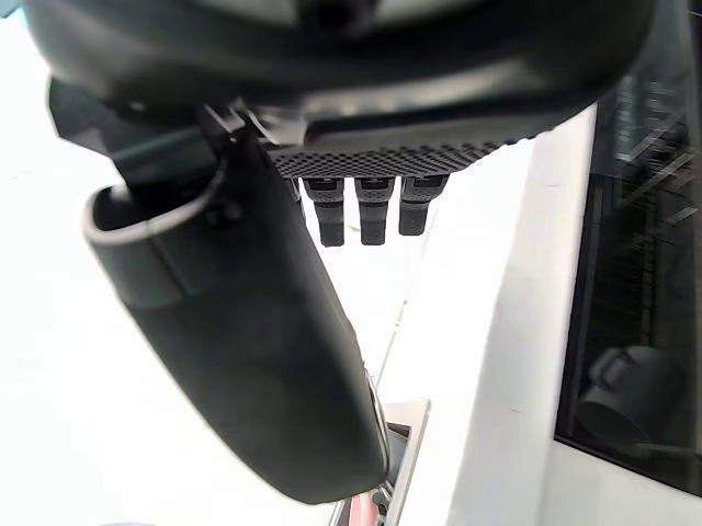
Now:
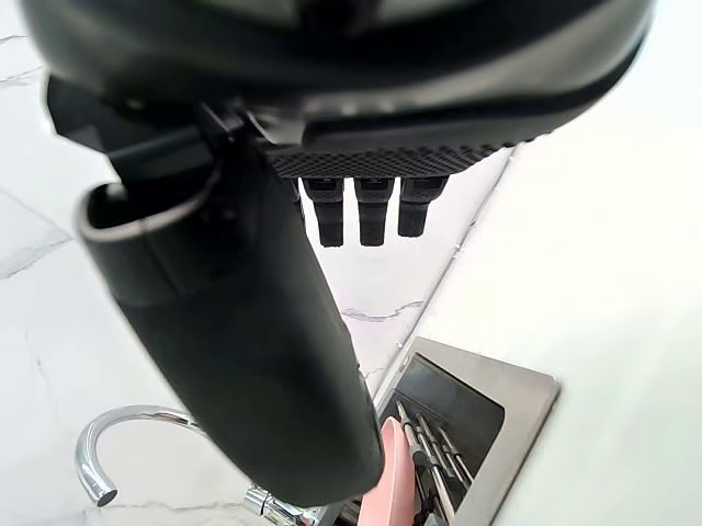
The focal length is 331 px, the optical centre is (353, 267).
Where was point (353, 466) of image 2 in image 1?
on the gripper
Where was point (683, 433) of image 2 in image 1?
[449, 402]
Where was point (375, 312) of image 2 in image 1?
hidden
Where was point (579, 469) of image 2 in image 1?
[424, 440]
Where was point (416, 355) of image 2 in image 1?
hidden
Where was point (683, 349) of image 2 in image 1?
[454, 364]
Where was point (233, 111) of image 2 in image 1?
on the gripper
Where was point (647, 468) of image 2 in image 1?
[440, 424]
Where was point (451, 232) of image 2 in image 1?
[385, 310]
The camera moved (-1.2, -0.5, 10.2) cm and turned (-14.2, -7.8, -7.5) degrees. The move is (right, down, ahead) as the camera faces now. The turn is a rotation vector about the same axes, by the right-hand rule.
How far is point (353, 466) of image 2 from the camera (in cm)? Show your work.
Match in image 1: it moves with the camera, so can't triangulate
Depth by eye ≈ 8.0 cm
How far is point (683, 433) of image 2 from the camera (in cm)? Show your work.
Match in image 1: (449, 402)
Lens distortion: too large to triangulate
Depth by eye ≈ 7.7 cm
